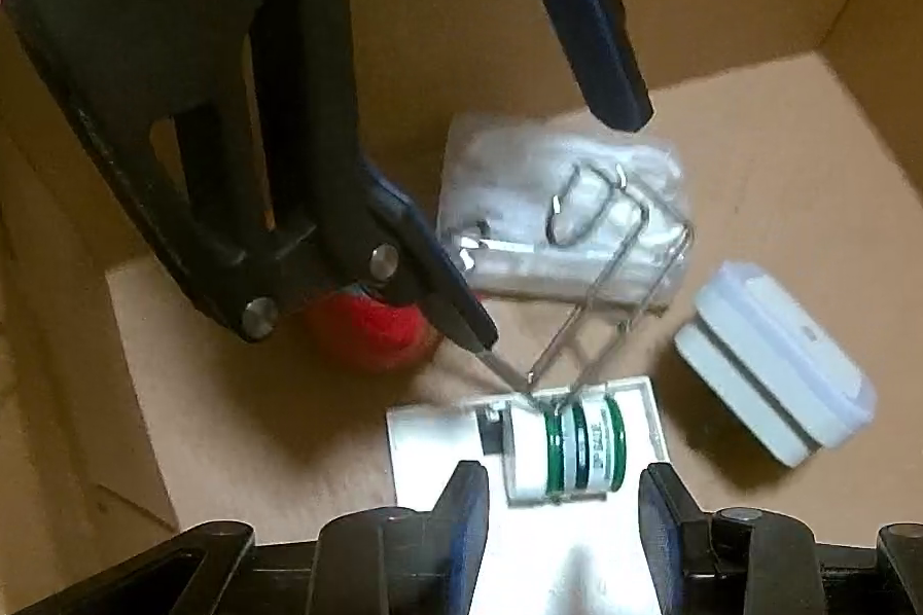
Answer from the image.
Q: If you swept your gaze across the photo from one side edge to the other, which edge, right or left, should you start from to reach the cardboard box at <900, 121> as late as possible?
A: left
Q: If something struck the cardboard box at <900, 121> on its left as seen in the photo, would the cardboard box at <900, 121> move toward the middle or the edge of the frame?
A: the edge
